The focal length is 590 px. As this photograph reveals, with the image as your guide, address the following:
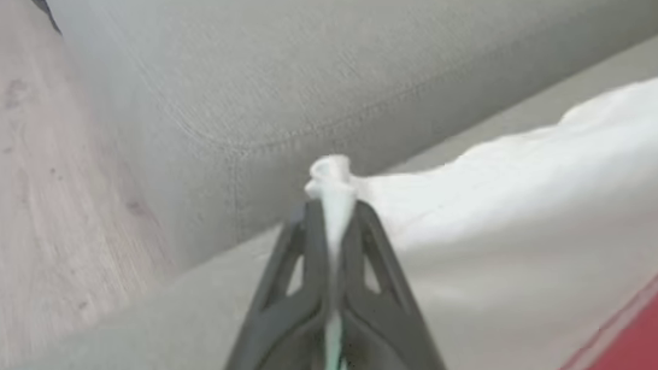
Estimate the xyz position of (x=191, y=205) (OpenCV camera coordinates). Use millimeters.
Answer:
(-116, 17, 497)

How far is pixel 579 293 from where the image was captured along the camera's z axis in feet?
0.482

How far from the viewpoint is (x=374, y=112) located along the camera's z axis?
478mm

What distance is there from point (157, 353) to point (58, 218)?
74.5cm

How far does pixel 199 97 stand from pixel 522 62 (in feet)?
0.944

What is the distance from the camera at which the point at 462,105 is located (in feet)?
1.660

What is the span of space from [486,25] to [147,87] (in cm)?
31.9

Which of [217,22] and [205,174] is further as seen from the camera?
[217,22]

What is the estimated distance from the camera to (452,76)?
0.503 m

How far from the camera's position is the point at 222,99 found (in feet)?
1.603

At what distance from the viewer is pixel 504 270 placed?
139 mm

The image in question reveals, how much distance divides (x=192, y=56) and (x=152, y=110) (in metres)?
0.062

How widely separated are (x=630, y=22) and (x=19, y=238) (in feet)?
2.882

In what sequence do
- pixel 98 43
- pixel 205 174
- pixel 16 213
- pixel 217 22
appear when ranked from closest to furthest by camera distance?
pixel 205 174, pixel 217 22, pixel 98 43, pixel 16 213

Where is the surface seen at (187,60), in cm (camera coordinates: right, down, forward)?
(-13.0, -11.4, 53.9)

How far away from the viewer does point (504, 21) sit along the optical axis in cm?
53.4

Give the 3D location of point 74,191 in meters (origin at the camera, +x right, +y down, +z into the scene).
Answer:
(-0.422, 0.010, 0.977)

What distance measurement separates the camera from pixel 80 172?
3.338 ft

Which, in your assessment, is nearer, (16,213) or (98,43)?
(98,43)

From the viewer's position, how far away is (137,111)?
0.575 meters

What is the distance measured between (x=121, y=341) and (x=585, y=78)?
1.188 feet

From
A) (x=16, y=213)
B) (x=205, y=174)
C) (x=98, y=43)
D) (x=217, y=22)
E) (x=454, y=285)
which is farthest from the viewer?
(x=16, y=213)
